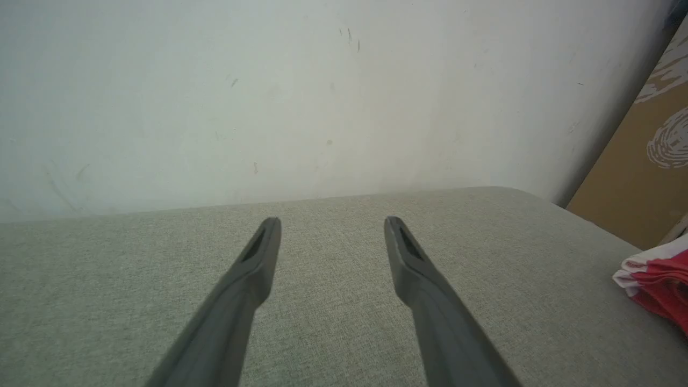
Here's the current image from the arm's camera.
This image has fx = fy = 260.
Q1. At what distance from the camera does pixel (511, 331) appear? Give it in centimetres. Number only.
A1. 19.5

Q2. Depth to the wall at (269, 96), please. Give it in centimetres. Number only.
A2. 39.3

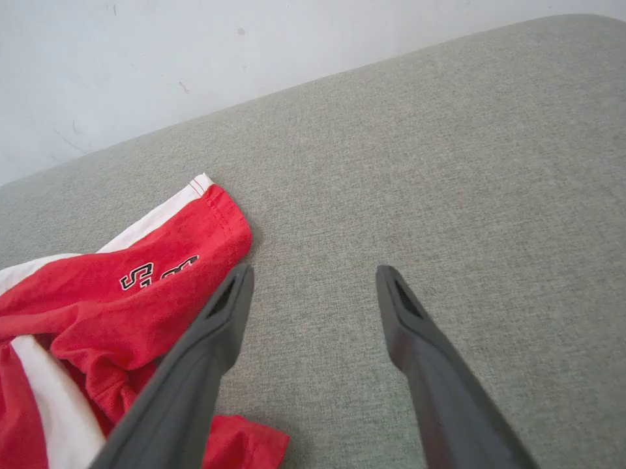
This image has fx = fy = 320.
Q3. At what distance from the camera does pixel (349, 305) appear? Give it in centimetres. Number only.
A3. 18.0

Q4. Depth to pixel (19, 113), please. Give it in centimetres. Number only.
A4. 57.1

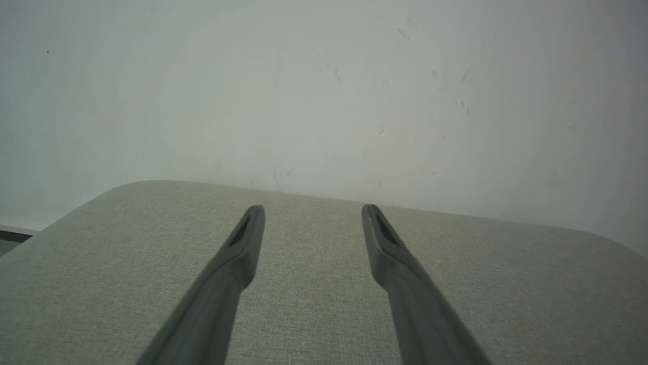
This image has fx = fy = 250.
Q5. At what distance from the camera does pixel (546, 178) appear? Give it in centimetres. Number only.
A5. 61.6

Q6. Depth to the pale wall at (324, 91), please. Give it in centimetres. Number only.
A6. 55.1

